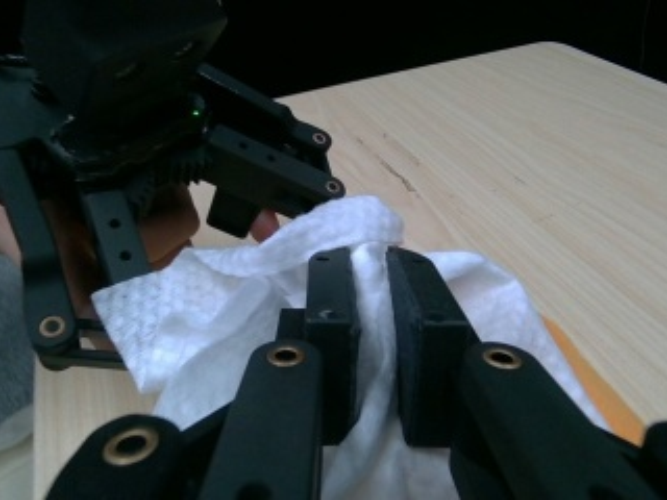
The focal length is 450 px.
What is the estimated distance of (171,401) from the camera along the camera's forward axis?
8.3cm

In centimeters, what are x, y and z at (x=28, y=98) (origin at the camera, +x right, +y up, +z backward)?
(-8.8, 4.4, -12.8)

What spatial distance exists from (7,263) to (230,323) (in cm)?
149.6

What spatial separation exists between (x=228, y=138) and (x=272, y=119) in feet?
0.077

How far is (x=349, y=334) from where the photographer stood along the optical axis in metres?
0.073

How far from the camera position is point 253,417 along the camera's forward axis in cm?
5.7

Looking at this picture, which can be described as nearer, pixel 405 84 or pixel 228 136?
pixel 228 136

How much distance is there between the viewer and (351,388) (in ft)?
0.246

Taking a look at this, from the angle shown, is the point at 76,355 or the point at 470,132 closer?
the point at 76,355

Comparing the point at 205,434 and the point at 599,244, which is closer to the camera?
the point at 205,434

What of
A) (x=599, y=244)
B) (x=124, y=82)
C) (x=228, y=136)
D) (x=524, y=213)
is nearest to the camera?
(x=124, y=82)

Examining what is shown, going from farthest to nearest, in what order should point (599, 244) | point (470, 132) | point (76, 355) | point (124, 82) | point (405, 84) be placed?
point (405, 84)
point (470, 132)
point (599, 244)
point (124, 82)
point (76, 355)

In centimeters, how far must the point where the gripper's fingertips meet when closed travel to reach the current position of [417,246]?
19.3

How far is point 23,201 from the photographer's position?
11.7 centimetres

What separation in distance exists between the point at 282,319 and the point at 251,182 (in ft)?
0.281

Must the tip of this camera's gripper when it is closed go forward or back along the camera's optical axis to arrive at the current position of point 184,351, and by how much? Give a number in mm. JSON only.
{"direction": "back", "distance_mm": 23}

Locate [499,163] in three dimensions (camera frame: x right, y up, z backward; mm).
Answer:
(135, 70, -372)

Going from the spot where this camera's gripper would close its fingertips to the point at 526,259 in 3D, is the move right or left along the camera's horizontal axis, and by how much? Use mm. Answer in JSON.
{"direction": "right", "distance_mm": 116}

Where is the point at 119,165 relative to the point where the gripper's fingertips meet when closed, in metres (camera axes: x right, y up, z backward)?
(-0.070, 0.032, -0.021)

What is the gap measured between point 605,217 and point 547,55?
1.037ft

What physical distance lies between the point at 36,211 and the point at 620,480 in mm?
134

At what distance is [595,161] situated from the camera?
373 millimetres

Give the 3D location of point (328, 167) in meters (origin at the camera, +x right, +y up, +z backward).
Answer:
(-0.002, 0.032, -0.177)

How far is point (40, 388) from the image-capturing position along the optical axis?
0.740 ft

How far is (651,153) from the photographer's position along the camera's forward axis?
380 mm

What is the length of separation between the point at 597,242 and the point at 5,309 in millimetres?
1342

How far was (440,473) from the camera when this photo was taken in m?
0.077
